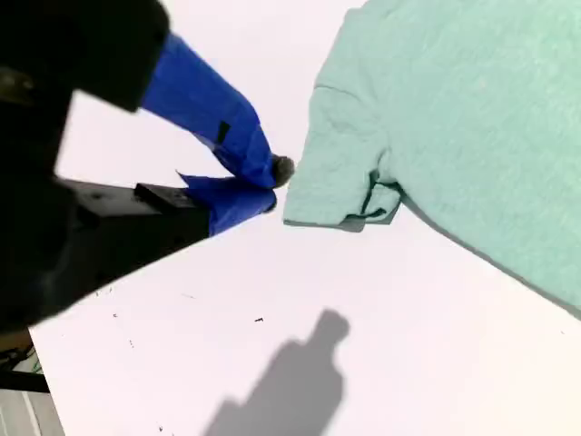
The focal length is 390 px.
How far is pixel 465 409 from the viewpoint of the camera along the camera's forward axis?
0.469 ft

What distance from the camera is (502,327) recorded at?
0.481ft

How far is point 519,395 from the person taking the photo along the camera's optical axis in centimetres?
13.6

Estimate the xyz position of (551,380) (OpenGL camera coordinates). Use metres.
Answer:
(0.080, -0.062, -0.133)

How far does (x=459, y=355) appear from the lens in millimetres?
150

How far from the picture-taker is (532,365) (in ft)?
0.451

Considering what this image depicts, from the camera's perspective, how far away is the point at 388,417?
0.506 feet

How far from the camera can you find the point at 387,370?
162 mm

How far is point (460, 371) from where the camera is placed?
0.485 feet

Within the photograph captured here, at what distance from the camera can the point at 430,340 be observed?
158 mm
